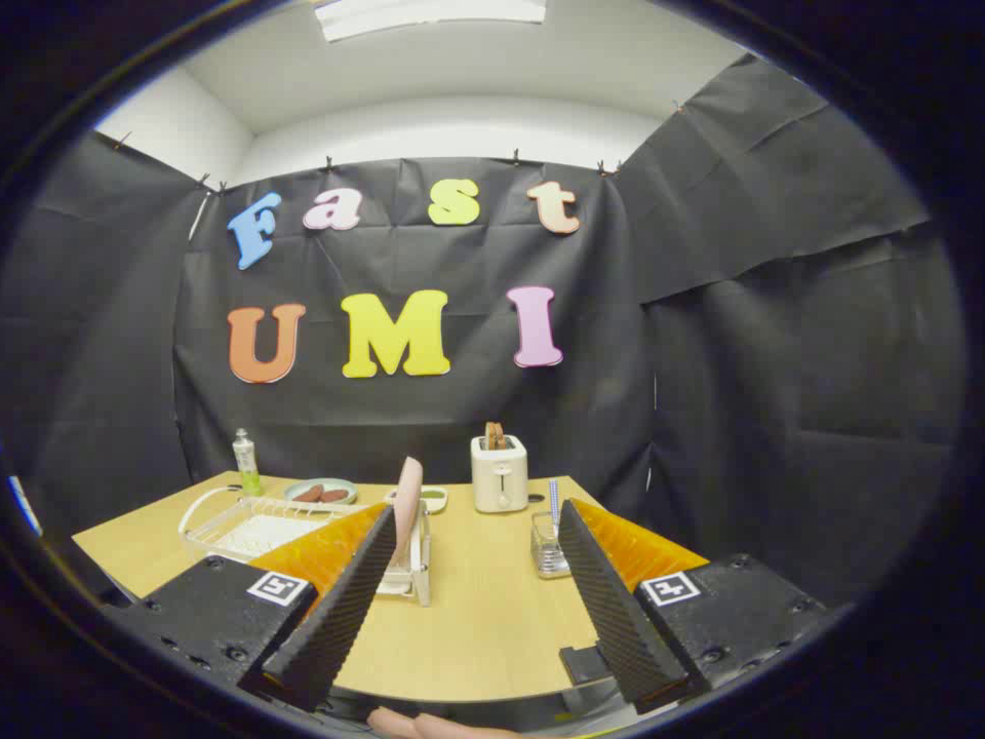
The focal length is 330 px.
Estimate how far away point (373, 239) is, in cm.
101.4
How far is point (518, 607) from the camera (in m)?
0.324
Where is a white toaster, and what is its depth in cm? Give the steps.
Pixel: (501, 472)
Edge pixels: (472, 475), (527, 471)
Size in pixels = sqrt((527 - 472)**2 + (475 - 471)**2) = 55 px
Real size ~ 11.9 cm
Depth = focal length * real size / size in pixels = 330 * 11.9 / 55 = 71.4 cm
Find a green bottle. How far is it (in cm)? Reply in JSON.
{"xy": [247, 464], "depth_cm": 66.8}
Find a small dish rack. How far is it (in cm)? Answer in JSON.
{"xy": [418, 569], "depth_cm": 34.6}
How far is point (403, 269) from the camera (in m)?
1.030
